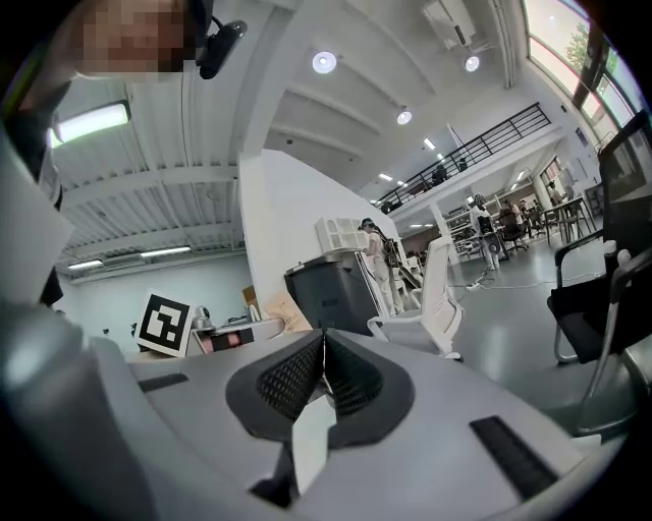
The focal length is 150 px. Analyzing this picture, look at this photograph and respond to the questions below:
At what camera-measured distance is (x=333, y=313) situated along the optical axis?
101.3 centimetres

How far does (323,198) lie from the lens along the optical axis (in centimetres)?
300.4

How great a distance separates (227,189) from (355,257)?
7.663 ft

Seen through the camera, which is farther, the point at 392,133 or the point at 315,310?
the point at 392,133

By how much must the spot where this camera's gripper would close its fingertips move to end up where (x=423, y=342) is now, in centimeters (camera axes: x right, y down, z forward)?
(46.6, 35.8, 50.3)

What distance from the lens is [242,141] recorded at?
1284 mm

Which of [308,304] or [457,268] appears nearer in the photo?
[308,304]

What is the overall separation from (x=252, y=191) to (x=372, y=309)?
1.486m

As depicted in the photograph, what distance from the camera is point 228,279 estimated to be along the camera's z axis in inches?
149.17

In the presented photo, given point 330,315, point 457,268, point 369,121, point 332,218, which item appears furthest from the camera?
point 369,121

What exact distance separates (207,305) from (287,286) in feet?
11.728

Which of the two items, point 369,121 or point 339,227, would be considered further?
point 369,121

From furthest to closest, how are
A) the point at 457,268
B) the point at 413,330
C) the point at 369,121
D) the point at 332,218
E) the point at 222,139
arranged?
the point at 369,121
the point at 457,268
the point at 332,218
the point at 222,139
the point at 413,330

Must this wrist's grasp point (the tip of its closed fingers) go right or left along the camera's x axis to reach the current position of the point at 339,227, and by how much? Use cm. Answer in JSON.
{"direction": "right", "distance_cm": 23.8}

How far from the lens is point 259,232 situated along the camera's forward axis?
1.271 m

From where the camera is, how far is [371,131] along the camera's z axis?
515.2cm

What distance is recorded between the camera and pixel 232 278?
386.0 centimetres

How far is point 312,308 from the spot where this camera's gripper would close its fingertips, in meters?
1.079

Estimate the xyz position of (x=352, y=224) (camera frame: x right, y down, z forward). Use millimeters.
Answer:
(509, -620, 2937)

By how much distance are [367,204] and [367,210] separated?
230 millimetres

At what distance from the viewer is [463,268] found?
11.381 ft

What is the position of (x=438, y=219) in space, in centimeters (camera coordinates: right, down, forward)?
(374.5, -124.2, 445.1)

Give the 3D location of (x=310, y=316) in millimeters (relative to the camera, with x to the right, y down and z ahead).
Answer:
(-128, 472, 1148)

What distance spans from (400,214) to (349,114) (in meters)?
4.121

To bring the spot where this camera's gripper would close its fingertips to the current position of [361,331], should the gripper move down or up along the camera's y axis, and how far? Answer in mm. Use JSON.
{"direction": "down", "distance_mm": 452}

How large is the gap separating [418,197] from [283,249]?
203.56 inches

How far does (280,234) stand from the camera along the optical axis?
224.3 cm
